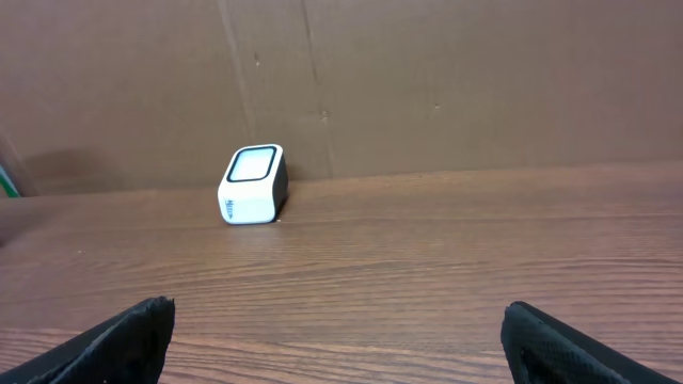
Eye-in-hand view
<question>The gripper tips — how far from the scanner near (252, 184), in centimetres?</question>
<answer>44.8 centimetres</answer>
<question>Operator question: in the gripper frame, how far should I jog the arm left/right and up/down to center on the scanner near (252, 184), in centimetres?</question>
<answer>left 13.2 centimetres, down 13.6 centimetres</answer>
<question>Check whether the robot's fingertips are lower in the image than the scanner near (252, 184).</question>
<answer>yes</answer>
